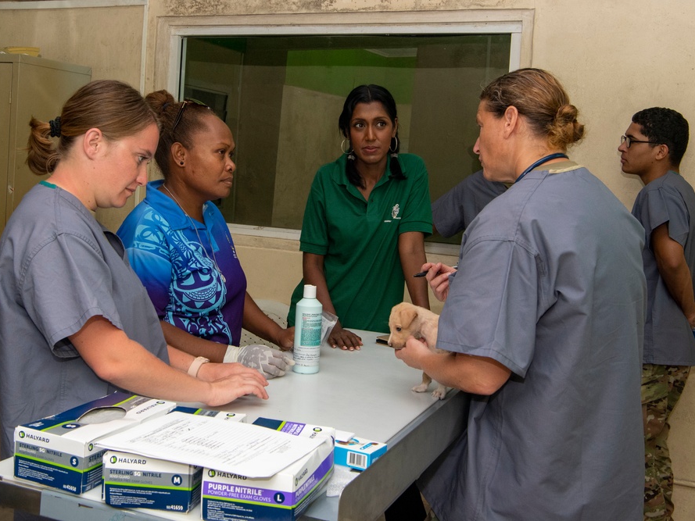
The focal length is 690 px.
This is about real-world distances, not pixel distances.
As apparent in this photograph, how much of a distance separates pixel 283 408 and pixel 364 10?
2826 mm

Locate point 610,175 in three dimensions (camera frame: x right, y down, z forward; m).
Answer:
(1.32, -0.43, 3.49)

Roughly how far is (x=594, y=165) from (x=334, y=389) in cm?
222

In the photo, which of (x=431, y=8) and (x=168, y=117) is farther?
(x=431, y=8)

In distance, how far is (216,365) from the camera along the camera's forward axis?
177cm

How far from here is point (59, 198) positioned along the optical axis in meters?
1.54

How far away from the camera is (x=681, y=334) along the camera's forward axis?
3.16m

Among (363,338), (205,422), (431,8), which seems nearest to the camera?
(205,422)

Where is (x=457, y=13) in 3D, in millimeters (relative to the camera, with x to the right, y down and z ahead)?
(588, -1318, 3694)

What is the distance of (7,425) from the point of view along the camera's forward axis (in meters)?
1.54

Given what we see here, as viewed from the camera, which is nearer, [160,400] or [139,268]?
[160,400]

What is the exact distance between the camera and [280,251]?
4.15 metres

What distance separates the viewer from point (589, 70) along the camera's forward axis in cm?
346

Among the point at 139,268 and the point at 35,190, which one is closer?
the point at 35,190

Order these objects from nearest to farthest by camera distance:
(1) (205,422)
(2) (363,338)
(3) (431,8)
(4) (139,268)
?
(1) (205,422), (4) (139,268), (2) (363,338), (3) (431,8)

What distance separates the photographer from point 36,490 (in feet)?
3.89

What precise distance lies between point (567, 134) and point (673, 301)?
71.8 inches

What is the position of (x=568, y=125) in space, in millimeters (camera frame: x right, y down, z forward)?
(540, -330, 1686)

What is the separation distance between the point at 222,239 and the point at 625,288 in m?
1.29

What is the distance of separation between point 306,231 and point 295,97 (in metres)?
1.56

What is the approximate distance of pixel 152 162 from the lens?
167 inches

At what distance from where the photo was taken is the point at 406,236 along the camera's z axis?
9.44 feet

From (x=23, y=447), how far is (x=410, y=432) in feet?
2.62
